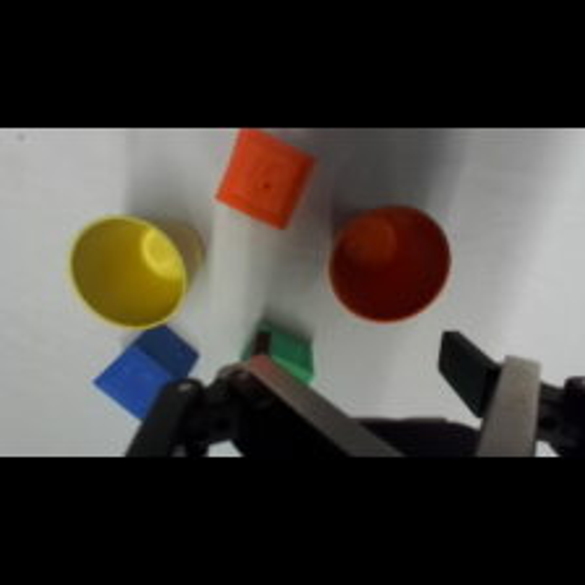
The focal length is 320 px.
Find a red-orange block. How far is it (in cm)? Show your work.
Location: (265, 178)
Edge pixels: (231, 162), (300, 194)
Apparent span = √((300 − 231)² + (194 − 162)²) = 76 px
Actual span ≈ 5.2 cm
Depth = focal length × actual span / apparent span = 320 × 5.2 / 76 = 21.9 cm
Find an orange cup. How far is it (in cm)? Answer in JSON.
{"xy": [390, 265], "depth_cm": 28.1}
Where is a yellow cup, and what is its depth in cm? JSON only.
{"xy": [126, 270], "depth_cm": 26.5}
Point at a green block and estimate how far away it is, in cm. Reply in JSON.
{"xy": [283, 351], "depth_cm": 27.4}
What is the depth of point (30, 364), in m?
0.326
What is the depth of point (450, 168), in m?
0.260
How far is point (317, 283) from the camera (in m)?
0.293
